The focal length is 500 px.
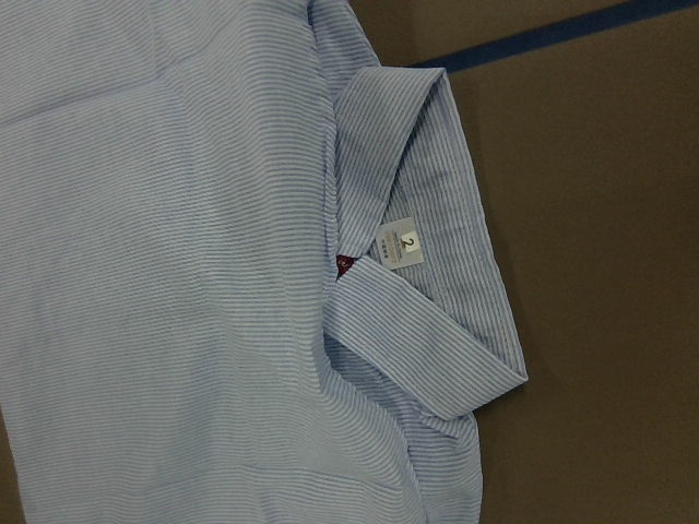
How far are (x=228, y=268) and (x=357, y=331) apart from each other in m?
0.083

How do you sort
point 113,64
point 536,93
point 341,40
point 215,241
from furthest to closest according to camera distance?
point 113,64 → point 215,241 → point 341,40 → point 536,93

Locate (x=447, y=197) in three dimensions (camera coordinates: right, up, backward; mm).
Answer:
(51, 33, -267)

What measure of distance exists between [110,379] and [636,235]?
1.096 ft

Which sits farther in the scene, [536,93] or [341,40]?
[341,40]

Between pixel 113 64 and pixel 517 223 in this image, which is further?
pixel 113 64

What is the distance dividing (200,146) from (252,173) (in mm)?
59

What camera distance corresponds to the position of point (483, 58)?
0.841 ft

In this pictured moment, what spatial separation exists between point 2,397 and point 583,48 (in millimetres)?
457

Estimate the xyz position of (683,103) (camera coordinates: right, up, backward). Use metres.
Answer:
(0.152, 0.072, -0.230)

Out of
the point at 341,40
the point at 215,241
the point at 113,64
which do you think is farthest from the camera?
the point at 113,64

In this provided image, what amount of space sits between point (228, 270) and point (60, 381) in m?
0.176

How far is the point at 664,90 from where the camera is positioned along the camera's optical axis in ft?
0.760

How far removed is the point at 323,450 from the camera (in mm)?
276

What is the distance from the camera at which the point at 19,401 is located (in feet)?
1.249

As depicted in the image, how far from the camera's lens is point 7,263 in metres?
0.372

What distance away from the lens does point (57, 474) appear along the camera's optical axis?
0.368 m

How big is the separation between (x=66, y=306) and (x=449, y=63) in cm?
30.3

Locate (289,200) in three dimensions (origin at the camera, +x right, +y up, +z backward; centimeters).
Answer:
(-3.1, 3.0, -25.4)

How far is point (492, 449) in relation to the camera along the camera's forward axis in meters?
0.274

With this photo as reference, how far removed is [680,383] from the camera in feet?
0.789

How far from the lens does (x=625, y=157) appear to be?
0.240 meters

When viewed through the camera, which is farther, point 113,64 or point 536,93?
point 113,64
